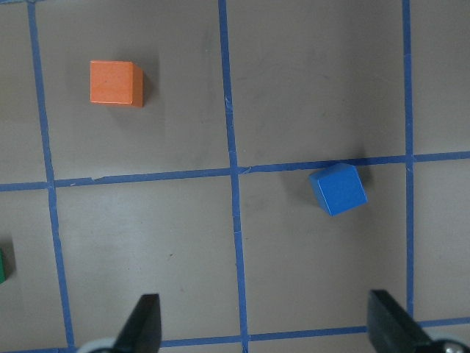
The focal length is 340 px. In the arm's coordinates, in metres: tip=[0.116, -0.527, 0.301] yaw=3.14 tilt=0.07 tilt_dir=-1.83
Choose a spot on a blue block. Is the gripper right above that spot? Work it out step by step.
Blue block: at (336, 185)
Where the gripper would land: (242, 209)
Gap right in the image ≈ 0.112 m
Gap up in the image ≈ 0.032 m
Image right, in the arm's axes = (cos(yaw), sin(yaw)) = (cos(3.14), sin(3.14)) = (-1.000, 0.002)
Image up, in the arm's axes = (-sin(yaw), cos(yaw)) = (-0.002, -1.000)
Move = gap right * image right + gap up * image up = 0.112 * (-1.000, 0.002) + 0.032 * (-0.002, -1.000) = (-0.112, -0.032) m
New position = tip + move = (0.116, -0.527) + (-0.112, -0.032) = (0.004, -0.559) m
Distance to move = sqrt((-0.112)^2 + (-0.032)^2) = 0.116 m
Lined up (within 0.02 m)? 0.116 >= 0.02, so no
